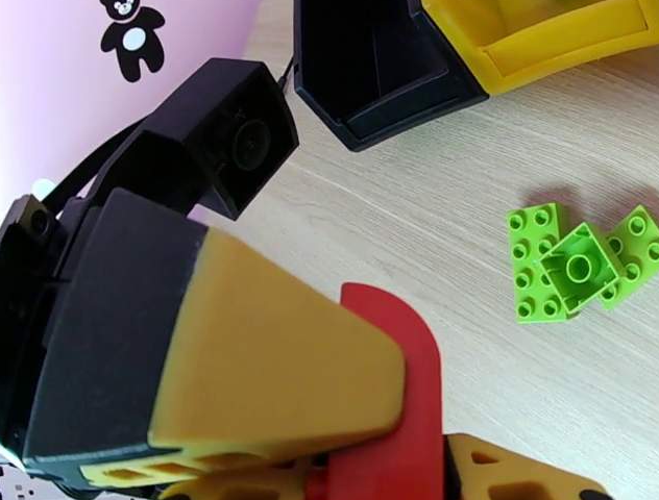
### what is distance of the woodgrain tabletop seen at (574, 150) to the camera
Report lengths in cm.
21.5 centimetres.

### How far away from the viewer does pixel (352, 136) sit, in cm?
30.6 centimetres.

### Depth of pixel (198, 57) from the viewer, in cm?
55.7 centimetres.

